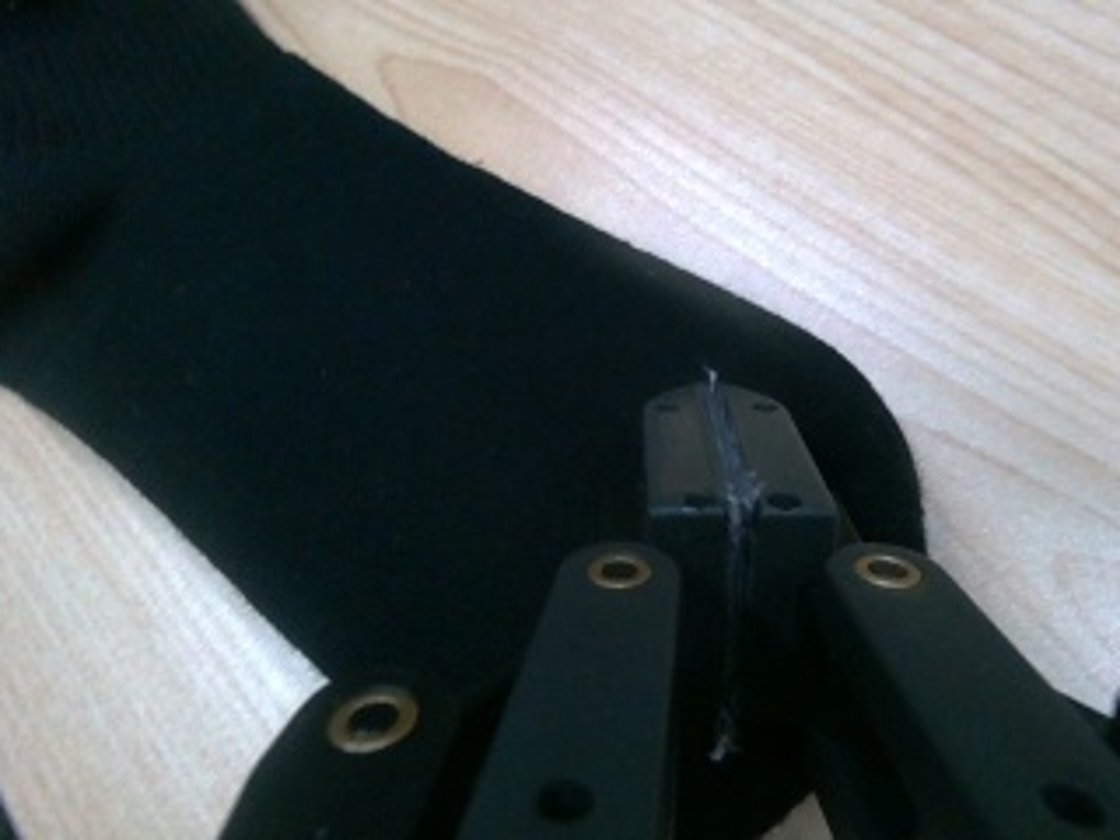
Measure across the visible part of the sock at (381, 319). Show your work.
True size ≈ 8.1 cm
Edges: (234, 578), (468, 168)
Size in the image = √((468 − 234)² + (578 − 168)²) = 472 px
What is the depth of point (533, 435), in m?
0.100
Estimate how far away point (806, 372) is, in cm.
10.2
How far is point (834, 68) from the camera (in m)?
0.147
